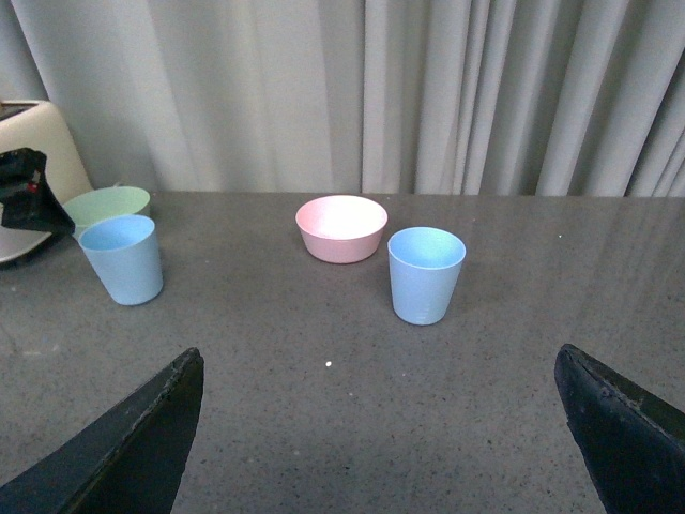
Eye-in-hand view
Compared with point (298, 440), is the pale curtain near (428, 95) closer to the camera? No
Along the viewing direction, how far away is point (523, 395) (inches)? 14.9 in
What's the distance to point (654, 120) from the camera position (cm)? 64.4 cm
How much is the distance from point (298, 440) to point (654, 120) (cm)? 69.4 cm
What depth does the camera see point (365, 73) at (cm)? 61.7 cm
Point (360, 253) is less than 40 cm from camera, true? No
